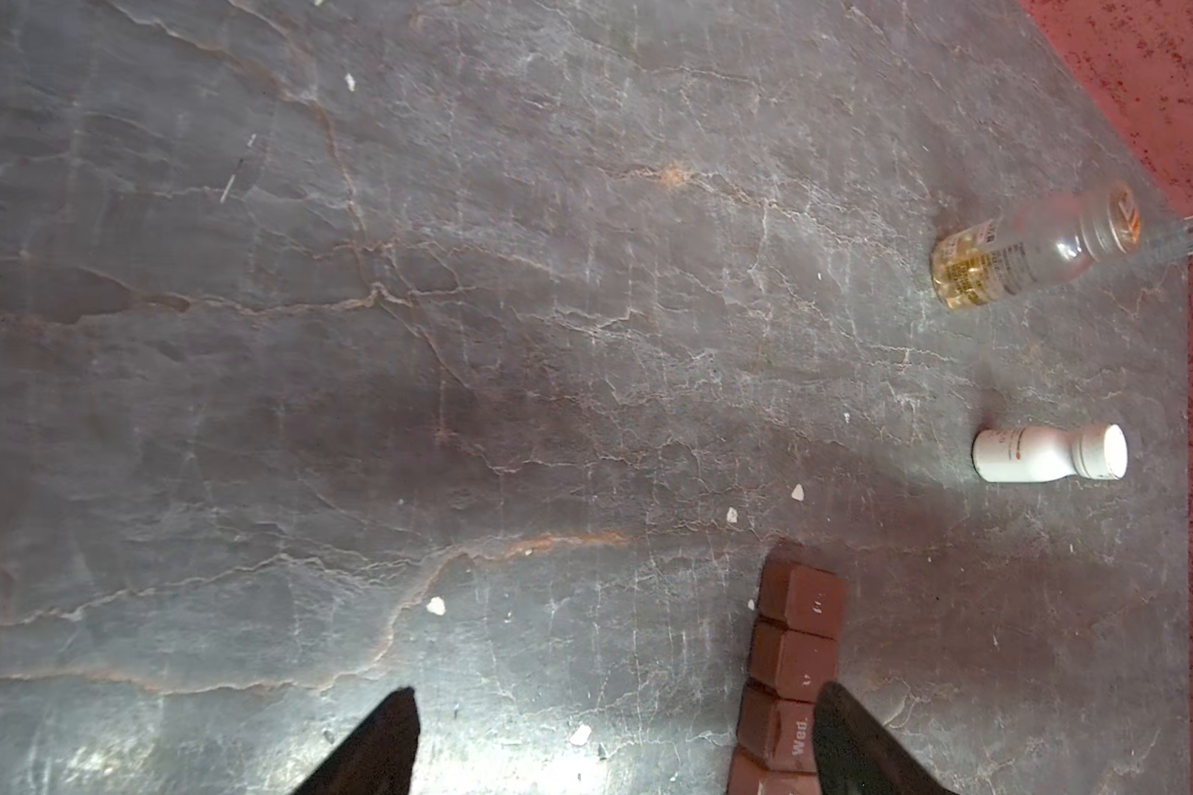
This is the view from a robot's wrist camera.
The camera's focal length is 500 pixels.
To fit around the white cap, the fingers should spread 1.3 inches.
The white cap lies at roughly 11.8 inches from the camera.
